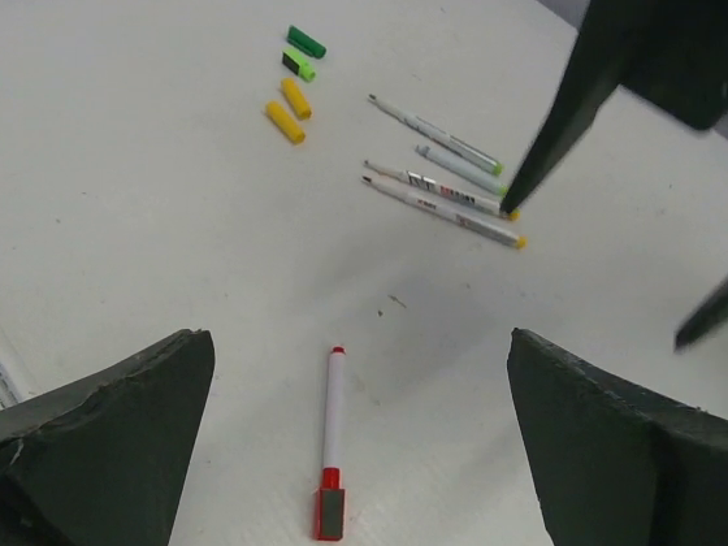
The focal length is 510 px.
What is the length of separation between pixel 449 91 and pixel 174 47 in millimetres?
254

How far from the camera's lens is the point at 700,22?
0.562ft

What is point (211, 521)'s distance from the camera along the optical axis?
24.0 centimetres

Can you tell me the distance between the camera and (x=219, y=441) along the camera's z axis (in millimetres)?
262

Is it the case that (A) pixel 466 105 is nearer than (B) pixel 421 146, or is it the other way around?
(B) pixel 421 146

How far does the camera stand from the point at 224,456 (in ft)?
0.849

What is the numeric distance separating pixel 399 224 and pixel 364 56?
21.2 cm

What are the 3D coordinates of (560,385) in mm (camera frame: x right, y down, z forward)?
(42, 24, 109)

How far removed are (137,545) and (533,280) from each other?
0.333m

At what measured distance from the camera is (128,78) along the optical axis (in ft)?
1.322

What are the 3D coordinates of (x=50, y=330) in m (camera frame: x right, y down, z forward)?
(-0.172, 0.032, 0.274)

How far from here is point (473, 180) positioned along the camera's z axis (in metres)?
0.426

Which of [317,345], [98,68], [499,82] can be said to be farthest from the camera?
[499,82]

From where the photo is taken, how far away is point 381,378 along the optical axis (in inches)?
12.02

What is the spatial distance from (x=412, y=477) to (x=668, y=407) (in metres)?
0.208

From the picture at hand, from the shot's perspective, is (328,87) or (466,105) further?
(466,105)

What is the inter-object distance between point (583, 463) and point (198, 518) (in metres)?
0.203

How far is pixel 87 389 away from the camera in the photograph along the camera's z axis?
0.096 metres

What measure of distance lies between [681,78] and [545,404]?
143mm

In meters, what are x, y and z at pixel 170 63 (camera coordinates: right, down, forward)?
(-0.162, -0.176, 0.426)

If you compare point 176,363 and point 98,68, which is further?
point 98,68

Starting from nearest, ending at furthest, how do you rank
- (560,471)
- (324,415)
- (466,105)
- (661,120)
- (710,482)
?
(710,482) → (560,471) → (324,415) → (466,105) → (661,120)

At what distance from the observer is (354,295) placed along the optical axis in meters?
0.335
